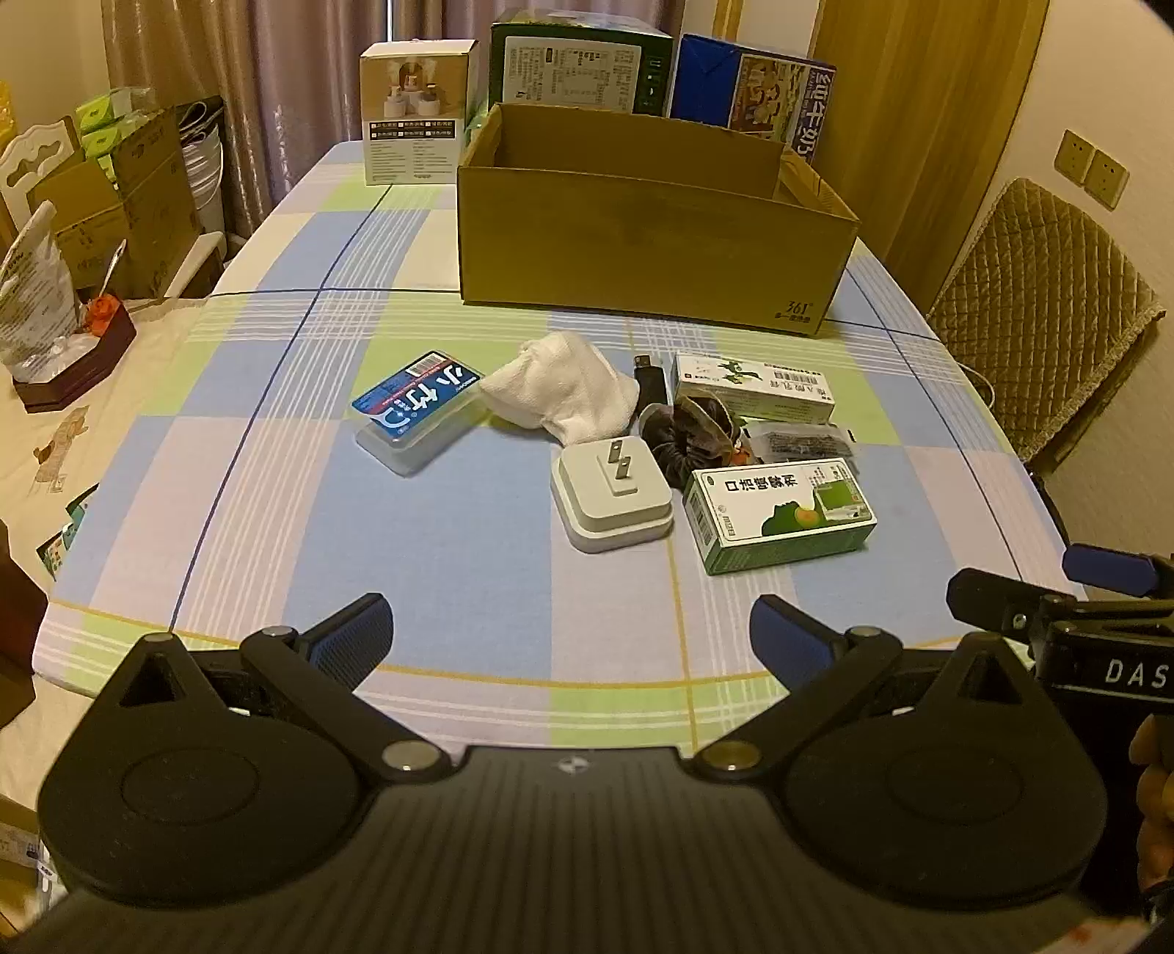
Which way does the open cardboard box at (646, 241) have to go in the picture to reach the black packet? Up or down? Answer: Down
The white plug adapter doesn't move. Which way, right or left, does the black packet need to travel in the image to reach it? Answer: Left
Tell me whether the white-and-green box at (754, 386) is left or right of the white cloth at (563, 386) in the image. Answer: Right
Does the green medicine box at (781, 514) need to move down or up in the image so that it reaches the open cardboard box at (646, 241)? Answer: Up
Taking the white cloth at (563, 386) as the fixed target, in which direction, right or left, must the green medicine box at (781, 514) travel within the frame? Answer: Left
